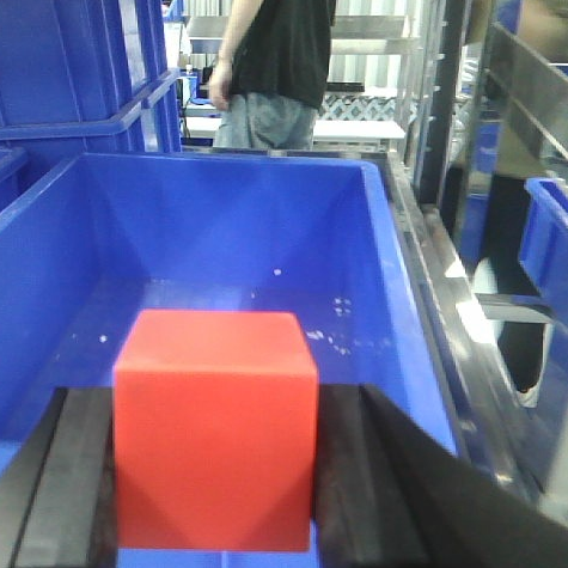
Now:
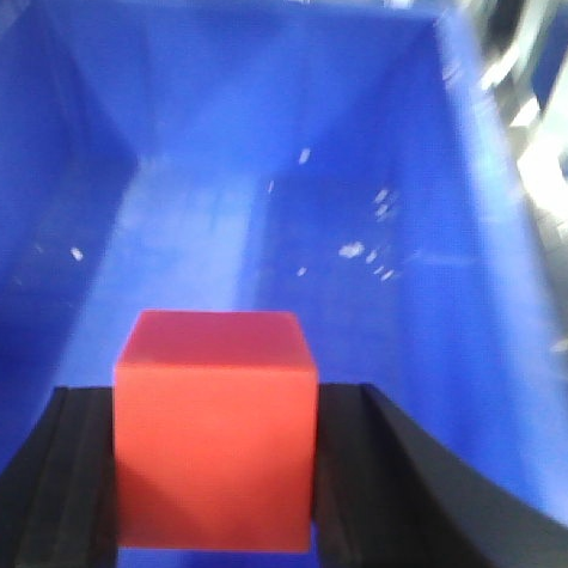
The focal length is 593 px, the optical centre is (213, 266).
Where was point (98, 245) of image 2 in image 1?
[119, 333]
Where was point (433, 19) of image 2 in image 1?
[360, 166]
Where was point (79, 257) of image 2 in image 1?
[105, 340]
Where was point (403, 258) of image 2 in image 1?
[352, 342]
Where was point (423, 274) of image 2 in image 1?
[363, 334]
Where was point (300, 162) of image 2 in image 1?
[275, 275]
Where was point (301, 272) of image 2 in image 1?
hidden
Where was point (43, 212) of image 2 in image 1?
[77, 311]
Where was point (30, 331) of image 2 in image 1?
hidden
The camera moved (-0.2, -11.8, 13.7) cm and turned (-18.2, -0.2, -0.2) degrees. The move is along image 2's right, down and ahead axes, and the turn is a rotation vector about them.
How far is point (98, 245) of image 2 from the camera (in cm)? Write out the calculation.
Match in image 1: (119, 333)
Lens distortion: small
Without the rotation = (119, 333) rotated by (18.2, 0.2, 0.2) degrees = (120, 142)
Parallax in y = 142 - 245 = -103 px
Pixels from centre = 142 - 266 = -124 px
Depth = (focal length · move down - pixels from centre · move ahead) / parallax = (593 · (-11.8) - (-124) · 13.7) / (-103) = (-6997.4 - (-1698.8)) / (-103) = -5298.6 / (-103) = 51.4 cm
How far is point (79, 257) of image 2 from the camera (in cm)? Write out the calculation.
Match in image 1: (105, 340)
Lens distortion: small
Without the rotation = (105, 340) rotated by (18.2, 0.2, 0.2) degrees = (106, 149)
Parallax in y = 149 - 257 = -108 px
Pixels from centre = 149 - 266 = -117 px
Depth = (focal length · move down - pixels from centre · move ahead) / parallax = (593 · (-11.8) - (-117) · 13.7) / (-108) = (-6997.4 - (-1602.9)) / (-108) = -5394.5 / (-108) = 49.9 cm
